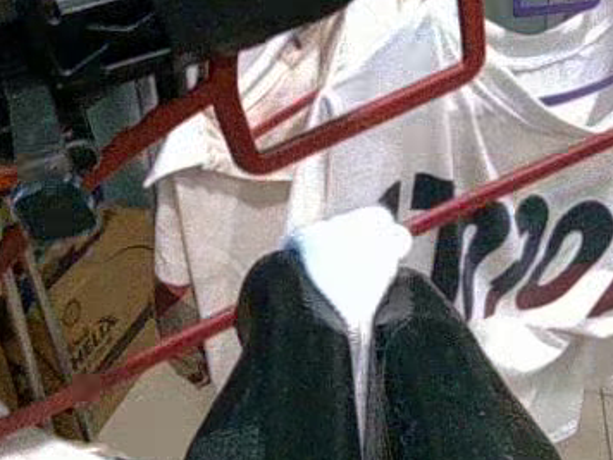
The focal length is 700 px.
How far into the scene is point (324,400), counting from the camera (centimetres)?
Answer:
roughly 6.6 cm
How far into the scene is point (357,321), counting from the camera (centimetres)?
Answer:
roughly 8.2 cm
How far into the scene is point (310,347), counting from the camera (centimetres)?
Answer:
roughly 7.2 cm
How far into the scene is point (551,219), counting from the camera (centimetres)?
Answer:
roughly 54.0 cm
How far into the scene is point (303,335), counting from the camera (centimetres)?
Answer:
roughly 7.4 cm
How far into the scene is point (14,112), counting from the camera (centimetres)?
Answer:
roughly 13.4 cm
